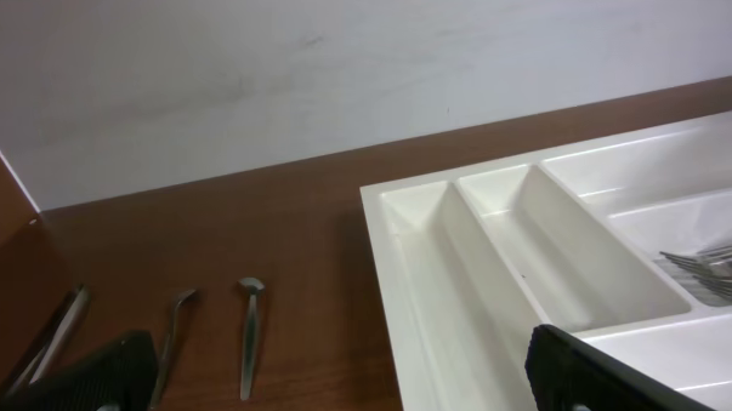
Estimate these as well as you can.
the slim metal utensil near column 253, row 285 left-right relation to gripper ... Left.
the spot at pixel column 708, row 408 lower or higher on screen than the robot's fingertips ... Lower.
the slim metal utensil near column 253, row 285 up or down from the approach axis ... Down.
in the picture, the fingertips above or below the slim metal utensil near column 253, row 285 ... Below.
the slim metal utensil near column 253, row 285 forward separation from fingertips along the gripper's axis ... 0.246 m.
